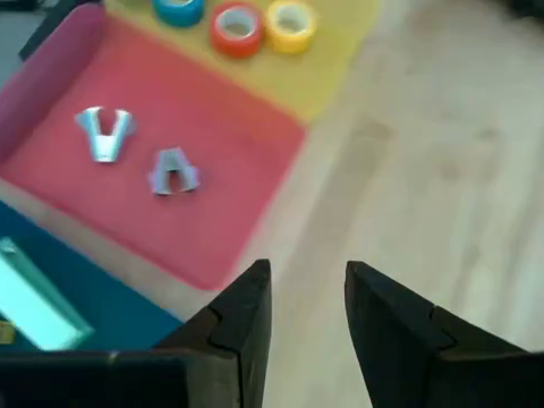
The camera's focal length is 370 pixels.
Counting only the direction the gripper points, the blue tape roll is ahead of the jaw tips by 38cm.
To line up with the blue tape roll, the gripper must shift left.
